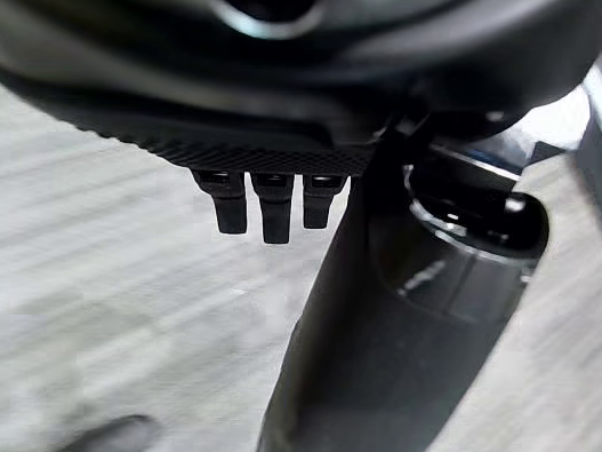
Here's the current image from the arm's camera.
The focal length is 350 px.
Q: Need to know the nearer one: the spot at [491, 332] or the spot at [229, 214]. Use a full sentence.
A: In the depth comparison of the spot at [491, 332] and the spot at [229, 214], the closer one is the spot at [491, 332].
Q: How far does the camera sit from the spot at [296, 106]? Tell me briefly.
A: The camera depth at the spot at [296, 106] is 0.061 m.
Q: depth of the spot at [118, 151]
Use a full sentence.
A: Judging by eye, the spot at [118, 151] is 0.609 m from the camera.
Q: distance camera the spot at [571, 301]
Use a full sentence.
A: Judging by eye, the spot at [571, 301] is 0.868 m from the camera.
